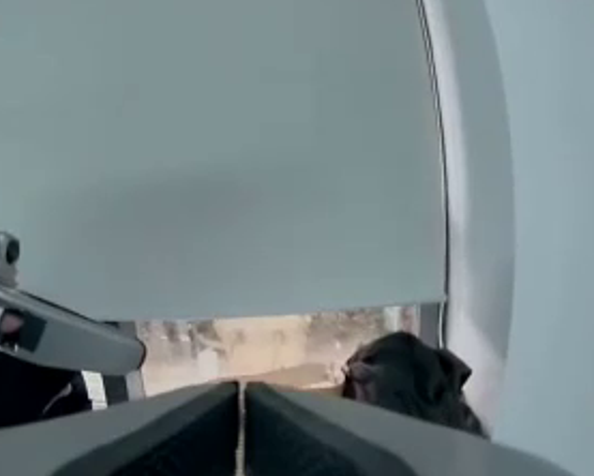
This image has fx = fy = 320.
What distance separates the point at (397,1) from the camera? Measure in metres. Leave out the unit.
0.759
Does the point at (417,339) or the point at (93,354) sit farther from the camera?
point at (417,339)
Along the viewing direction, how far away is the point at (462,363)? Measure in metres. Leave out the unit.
0.692
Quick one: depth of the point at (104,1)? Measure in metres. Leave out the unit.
0.640
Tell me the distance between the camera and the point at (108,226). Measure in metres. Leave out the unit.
0.699
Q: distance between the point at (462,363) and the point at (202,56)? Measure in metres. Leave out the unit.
0.941
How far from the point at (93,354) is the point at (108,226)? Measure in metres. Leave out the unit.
0.646
